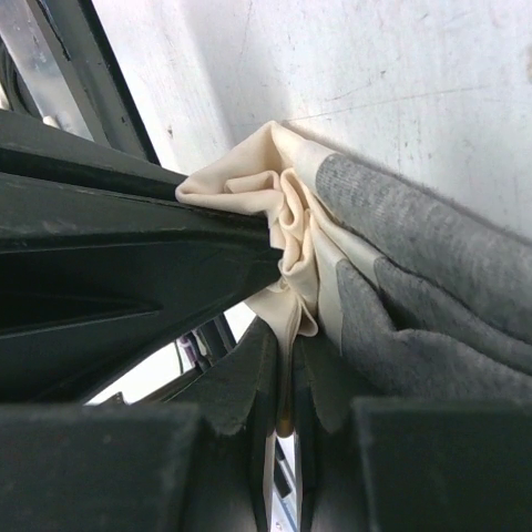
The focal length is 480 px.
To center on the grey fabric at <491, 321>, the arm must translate right.
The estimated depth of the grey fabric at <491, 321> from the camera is seven centimetres.
